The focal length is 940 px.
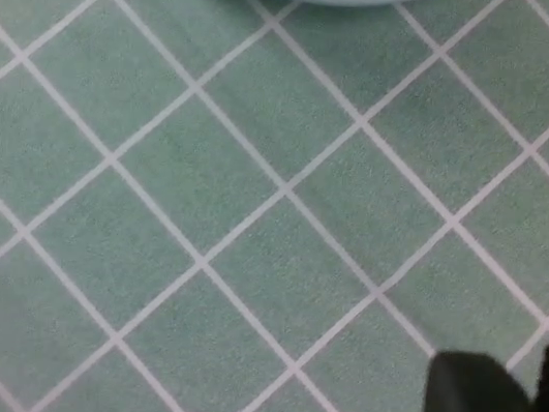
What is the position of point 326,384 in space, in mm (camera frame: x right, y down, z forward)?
(17, 61, 327)

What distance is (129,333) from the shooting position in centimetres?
31.6

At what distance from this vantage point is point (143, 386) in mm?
314

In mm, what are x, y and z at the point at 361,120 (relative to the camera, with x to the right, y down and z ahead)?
(31, -31, 341)

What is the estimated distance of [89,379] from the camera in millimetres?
311

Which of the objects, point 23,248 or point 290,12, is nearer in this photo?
point 23,248

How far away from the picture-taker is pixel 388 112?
34.4cm

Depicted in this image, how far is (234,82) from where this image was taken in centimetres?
33.2

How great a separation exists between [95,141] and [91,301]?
5.5cm

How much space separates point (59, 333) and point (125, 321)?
0.023m

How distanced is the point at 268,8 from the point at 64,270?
0.390ft

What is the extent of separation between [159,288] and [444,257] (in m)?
0.101

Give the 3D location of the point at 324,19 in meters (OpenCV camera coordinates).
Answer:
(0.018, -0.068, 0.344)

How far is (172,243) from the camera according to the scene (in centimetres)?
32.2

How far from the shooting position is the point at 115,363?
0.313 metres

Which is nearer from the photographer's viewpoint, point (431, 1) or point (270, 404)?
point (270, 404)

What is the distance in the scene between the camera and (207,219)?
325mm

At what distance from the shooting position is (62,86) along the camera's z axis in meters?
0.321

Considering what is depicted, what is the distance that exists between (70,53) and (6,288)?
0.277 ft

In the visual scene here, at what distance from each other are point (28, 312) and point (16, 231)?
0.091 feet
